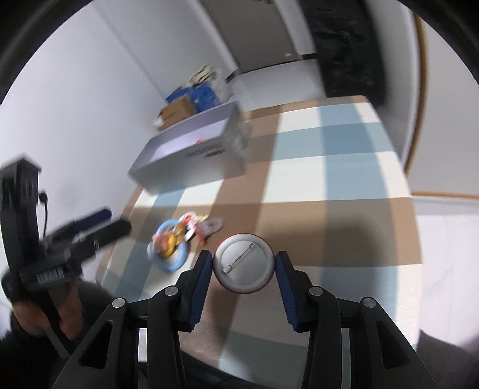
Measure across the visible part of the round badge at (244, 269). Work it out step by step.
True span ≈ 4.1 cm
Edges: (244, 233), (244, 294)
Span in the image = 294 - 233 = 61 px
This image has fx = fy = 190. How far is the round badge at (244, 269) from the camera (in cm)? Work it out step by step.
Distance from the camera = focal length · true span / span in the image = 190 · 4.1 / 61 = 12.8 cm
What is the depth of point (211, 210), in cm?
21.6
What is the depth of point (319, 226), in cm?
14.9
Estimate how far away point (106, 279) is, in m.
0.23
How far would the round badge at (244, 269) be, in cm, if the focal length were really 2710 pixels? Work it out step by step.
Distance from the camera = focal length · true span / span in the image = 2710 · 4.1 / 61 = 182.1 cm
